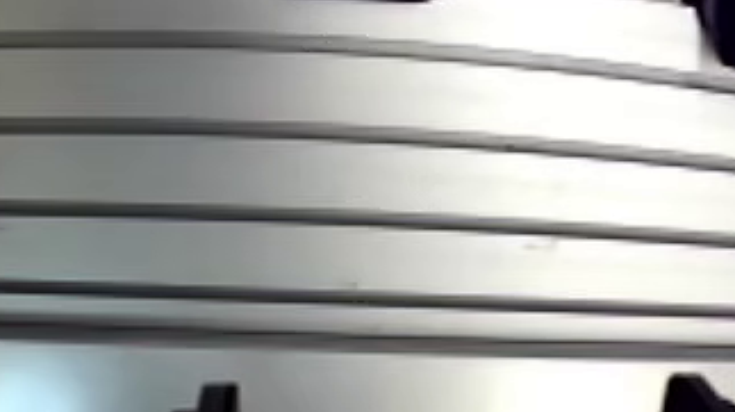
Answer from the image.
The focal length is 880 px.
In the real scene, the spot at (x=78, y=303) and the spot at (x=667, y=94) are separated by 38 cm, point to point.
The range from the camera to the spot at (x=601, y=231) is 53 cm.
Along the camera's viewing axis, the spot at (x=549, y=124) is 51 cm out.
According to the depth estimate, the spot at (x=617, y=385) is 55 cm from the camera.
